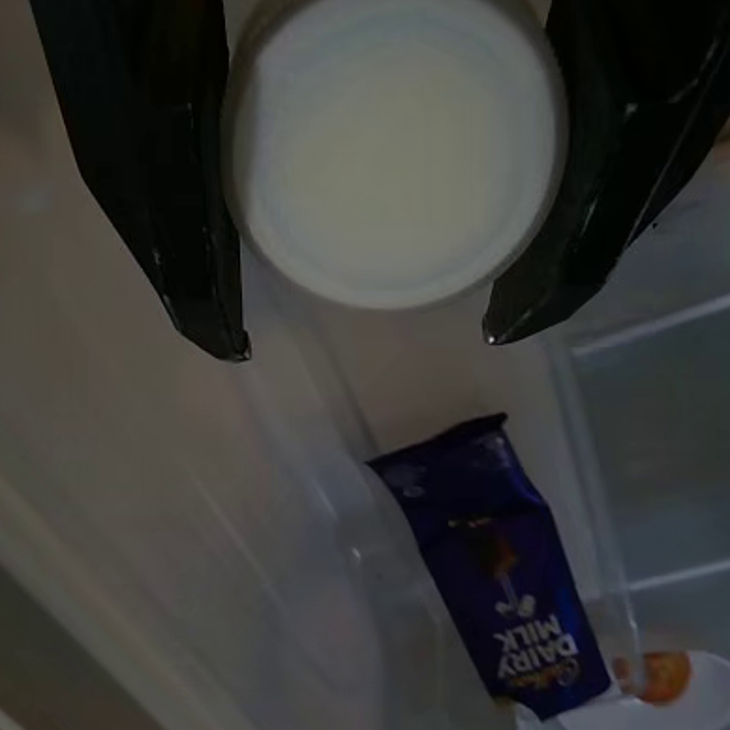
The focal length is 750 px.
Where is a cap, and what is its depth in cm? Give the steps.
Pixel: (396, 143)
Edges: (222, 147), (565, 147)
Size in the image = 565 - 222 = 343 px
Actual size ~ 3.4 cm
Depth = focal length * actual size / size in the image = 750 * 3.4 / 343 = 7.4 cm
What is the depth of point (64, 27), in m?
0.063
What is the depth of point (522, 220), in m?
0.078
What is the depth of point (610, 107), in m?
0.069
